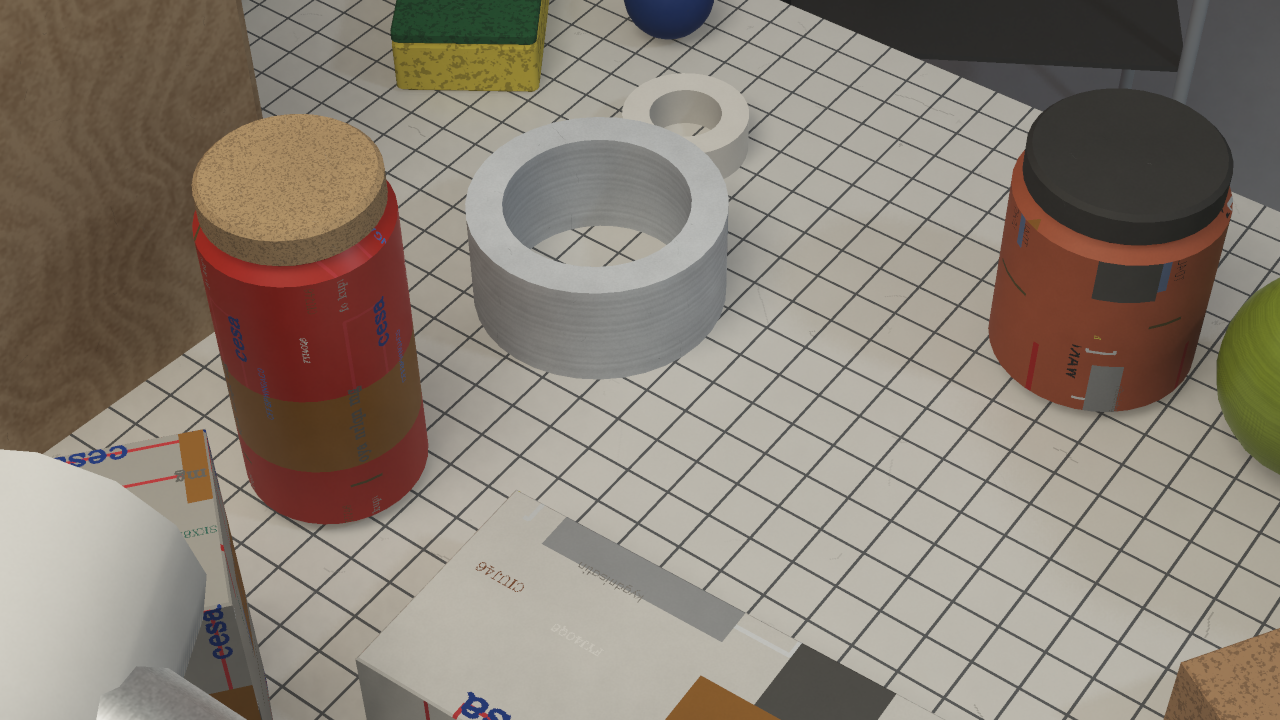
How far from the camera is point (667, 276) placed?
797 mm

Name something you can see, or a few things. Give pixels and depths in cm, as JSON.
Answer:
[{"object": "jar", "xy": [1110, 249], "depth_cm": 74.7}]

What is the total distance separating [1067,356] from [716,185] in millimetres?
156

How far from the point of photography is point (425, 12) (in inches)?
36.96

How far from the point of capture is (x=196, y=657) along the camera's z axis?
1.957 feet

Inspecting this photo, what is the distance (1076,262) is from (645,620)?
0.21 m

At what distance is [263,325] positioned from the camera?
694 mm

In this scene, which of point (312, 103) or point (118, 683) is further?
point (312, 103)

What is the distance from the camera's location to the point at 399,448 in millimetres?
759

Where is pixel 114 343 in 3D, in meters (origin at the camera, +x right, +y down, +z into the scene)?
(-0.204, -0.006, 0.803)

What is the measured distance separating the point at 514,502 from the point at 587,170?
18.8 centimetres

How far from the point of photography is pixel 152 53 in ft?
2.44

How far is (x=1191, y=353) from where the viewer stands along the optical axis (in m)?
0.80

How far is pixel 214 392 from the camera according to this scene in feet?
2.70

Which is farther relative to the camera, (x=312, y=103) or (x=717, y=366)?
(x=312, y=103)

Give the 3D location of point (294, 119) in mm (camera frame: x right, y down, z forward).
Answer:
(-118, -82, 708)

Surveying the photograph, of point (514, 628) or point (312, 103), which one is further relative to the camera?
point (312, 103)

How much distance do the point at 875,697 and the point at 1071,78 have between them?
5.068 ft
